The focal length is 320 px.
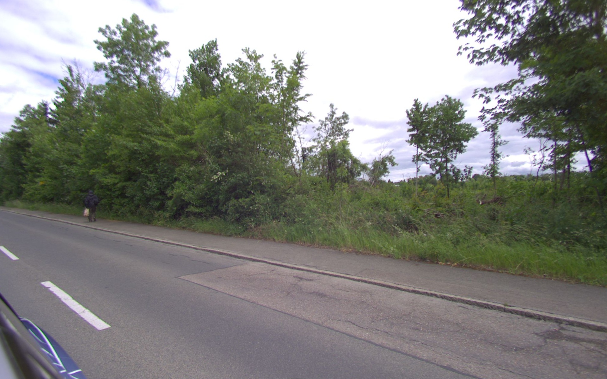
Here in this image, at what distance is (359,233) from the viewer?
26.8 ft

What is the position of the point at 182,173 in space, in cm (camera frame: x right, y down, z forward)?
(-526, -65, 1424)

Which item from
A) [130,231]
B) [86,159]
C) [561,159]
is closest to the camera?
[130,231]

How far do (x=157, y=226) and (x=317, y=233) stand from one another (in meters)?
8.90

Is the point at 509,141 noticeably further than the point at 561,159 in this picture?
No

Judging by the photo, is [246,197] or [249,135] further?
[246,197]

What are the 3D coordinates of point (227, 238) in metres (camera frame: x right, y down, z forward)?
(-2.44, 1.66, 10.76)

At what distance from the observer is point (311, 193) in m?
10.3

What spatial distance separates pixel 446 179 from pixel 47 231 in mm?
25999

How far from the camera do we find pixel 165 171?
564 inches

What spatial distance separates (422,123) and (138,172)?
19303 millimetres

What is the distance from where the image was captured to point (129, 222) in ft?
55.1

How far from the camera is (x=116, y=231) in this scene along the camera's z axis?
45.4 ft

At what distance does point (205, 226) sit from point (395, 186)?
27.6 m

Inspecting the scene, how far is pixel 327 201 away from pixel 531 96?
7.07 metres

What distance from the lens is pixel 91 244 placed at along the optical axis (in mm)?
10060

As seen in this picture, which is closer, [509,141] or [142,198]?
[142,198]

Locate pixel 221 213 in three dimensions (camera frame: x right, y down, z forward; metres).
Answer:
(-3.13, 1.00, 12.79)

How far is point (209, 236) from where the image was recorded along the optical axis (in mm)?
11338

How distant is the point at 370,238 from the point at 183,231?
8.21m

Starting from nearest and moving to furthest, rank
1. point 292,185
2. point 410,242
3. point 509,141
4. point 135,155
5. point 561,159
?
point 410,242 → point 292,185 → point 135,155 → point 509,141 → point 561,159

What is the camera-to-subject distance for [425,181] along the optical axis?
2554cm

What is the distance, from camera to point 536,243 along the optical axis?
22.7 feet
